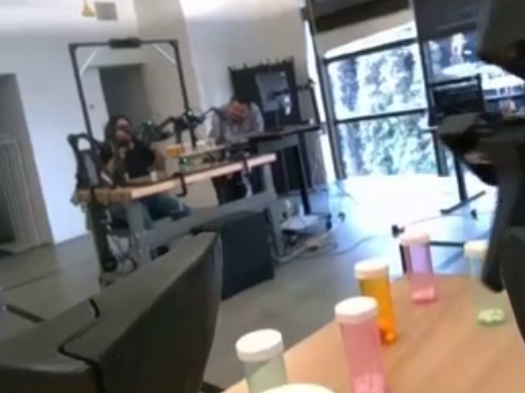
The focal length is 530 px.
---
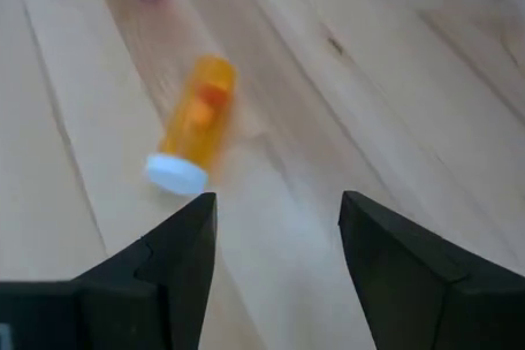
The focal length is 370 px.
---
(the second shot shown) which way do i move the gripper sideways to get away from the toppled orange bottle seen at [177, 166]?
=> right
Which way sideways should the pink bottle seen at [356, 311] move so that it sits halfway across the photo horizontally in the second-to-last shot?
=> left
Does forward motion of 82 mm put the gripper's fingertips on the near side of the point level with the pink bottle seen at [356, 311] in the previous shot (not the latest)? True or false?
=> True.
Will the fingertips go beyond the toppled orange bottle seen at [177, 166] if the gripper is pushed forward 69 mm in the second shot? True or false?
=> True.
